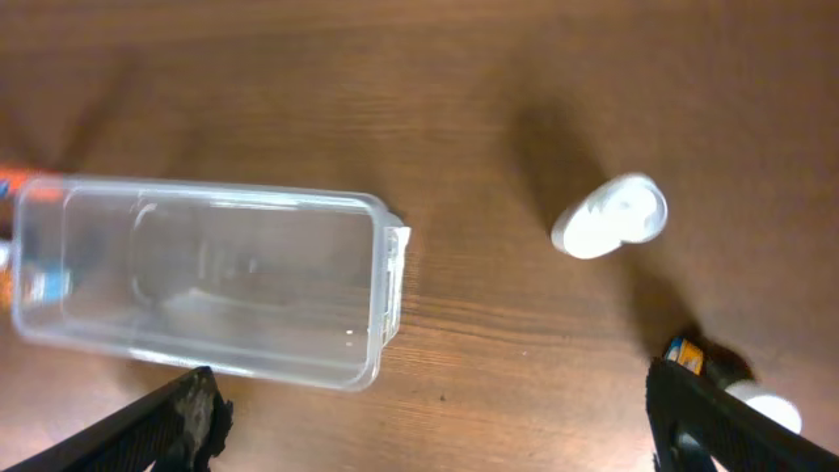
If you push the white bottle near (610, 218) toward the centre of the photo, on which side of it are you, left or right? right
Turning the picture 90 degrees clockwise into portrait, which half would hold the white bottle near (610, 218), the top or bottom? bottom
